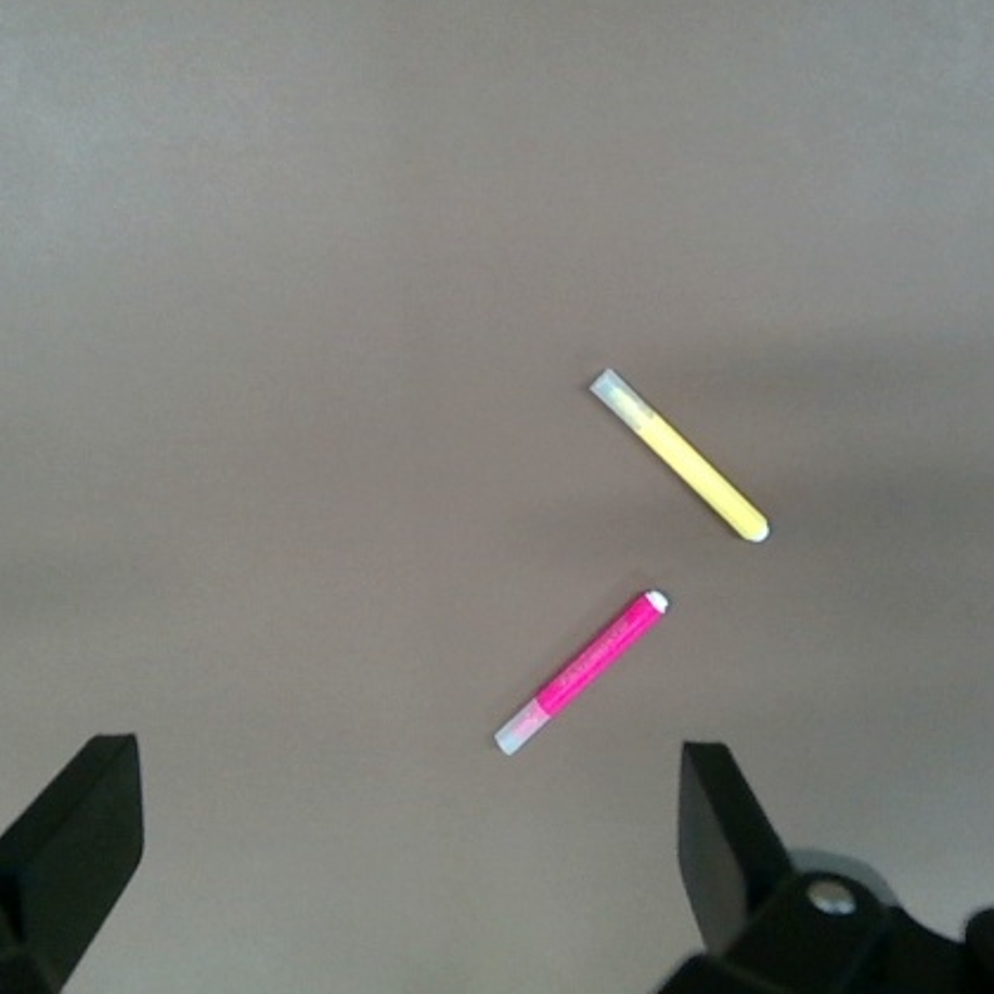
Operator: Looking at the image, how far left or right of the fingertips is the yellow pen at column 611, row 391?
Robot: right by 9 cm
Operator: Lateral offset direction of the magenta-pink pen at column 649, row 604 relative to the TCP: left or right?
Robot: right
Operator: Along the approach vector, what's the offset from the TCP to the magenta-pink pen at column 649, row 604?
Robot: 36 cm
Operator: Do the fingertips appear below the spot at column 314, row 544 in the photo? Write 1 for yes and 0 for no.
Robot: 1
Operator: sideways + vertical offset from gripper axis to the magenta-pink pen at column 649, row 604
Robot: right by 11 cm, down by 8 cm
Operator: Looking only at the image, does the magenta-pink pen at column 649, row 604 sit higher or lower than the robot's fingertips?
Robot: higher
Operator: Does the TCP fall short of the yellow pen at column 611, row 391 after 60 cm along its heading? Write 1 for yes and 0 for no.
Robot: 0
